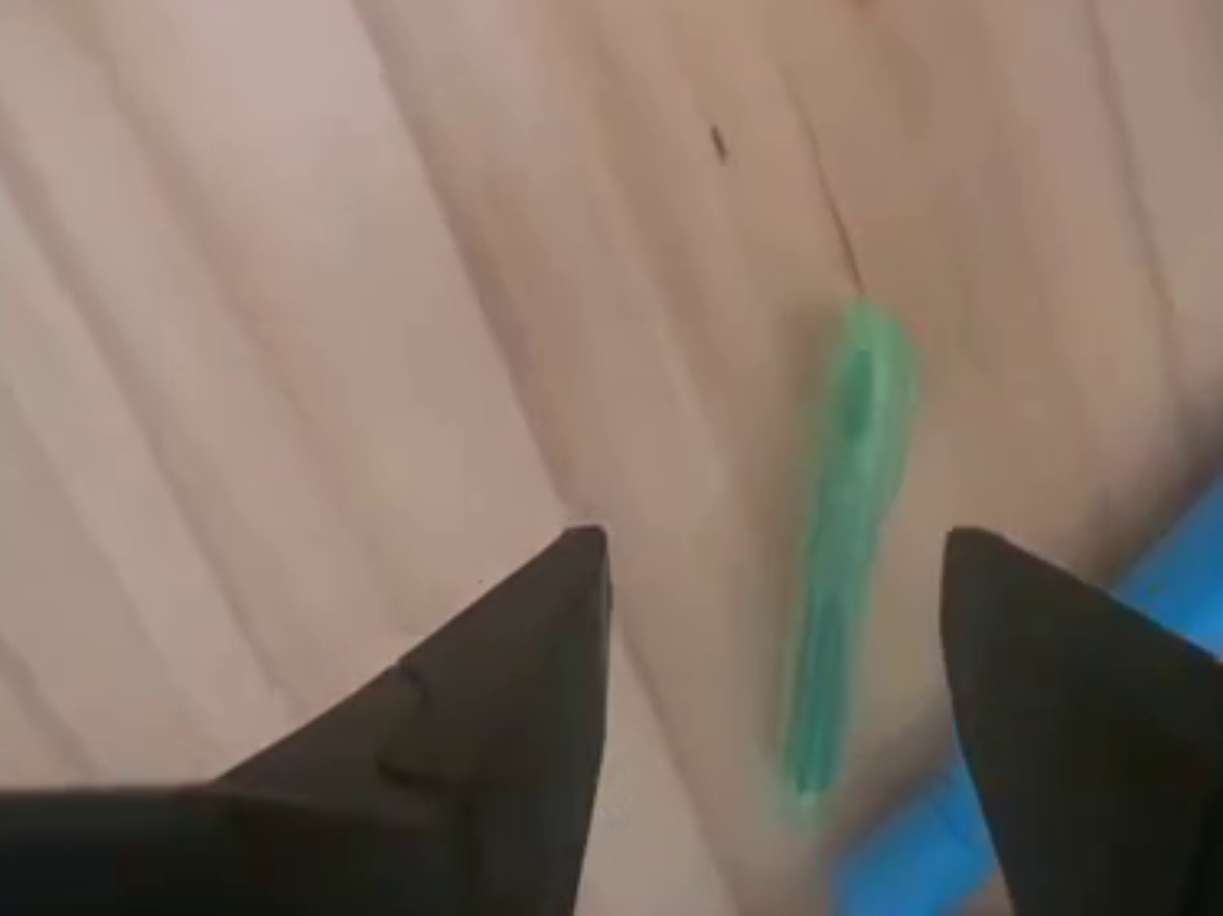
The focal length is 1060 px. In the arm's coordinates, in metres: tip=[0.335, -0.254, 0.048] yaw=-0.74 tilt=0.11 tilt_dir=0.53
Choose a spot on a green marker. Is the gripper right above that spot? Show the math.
Green marker: pixel (839, 536)
Going straight down, the gripper lands at: (738, 421)
Gap right in the image ≈ 0.016 m
Gap up in the image ≈ -0.019 m
Image right, in the arm's axes = (cos(yaw), sin(yaw)) = (cos(-0.74), sin(-0.74)) = (0.738, -0.674)
Image up, in the arm's axes = (-sin(yaw), cos(yaw)) = (0.674, 0.738)
Move = gap right × image right + gap up × image up = 0.016 × (0.738, -0.674) + (-0.019) × (0.674, 0.738) = (-0.001, -0.025) m
New position = tip + move = (0.335, -0.254) + (-0.001, -0.025) = (0.334, -0.279) m
Distance to move = √((-0.001)² + (-0.025)²) = 0.025 m
Lined up (within 0.02 m)? 0.025 ≥ 0.02, so no
